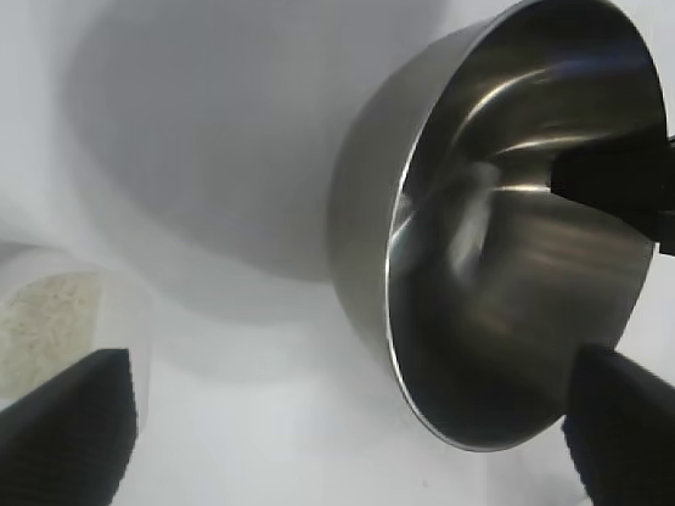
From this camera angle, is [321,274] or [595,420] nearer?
[595,420]

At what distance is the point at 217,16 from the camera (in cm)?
32.6

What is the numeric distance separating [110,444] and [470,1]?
392 millimetres

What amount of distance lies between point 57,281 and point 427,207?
20.4cm

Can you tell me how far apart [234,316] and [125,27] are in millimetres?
158

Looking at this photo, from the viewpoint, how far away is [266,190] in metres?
0.353

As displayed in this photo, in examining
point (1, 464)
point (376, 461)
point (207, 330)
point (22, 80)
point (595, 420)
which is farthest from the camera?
point (376, 461)

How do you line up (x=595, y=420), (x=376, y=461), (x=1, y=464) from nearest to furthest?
1. (x=1, y=464)
2. (x=595, y=420)
3. (x=376, y=461)

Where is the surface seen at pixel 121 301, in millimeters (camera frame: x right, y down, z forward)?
(-99, 22, 293)

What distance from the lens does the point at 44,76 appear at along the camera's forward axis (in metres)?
0.281

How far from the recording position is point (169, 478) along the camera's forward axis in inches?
13.57

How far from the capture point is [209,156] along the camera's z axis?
331 millimetres

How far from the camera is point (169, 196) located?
321 millimetres

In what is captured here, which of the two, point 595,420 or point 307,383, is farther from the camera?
point 307,383

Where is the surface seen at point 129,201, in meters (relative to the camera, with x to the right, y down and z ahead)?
(-0.101, -0.025, 0.309)

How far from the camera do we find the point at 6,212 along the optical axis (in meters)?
0.278

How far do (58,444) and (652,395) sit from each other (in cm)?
9.1

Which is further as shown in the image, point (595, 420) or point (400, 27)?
point (400, 27)

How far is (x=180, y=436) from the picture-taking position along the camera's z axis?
34.5cm

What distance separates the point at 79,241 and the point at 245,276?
90 mm

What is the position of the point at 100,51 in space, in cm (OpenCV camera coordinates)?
(-10.9, -9.3, 29.4)

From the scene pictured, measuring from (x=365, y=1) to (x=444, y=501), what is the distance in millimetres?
368

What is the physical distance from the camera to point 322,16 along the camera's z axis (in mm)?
360
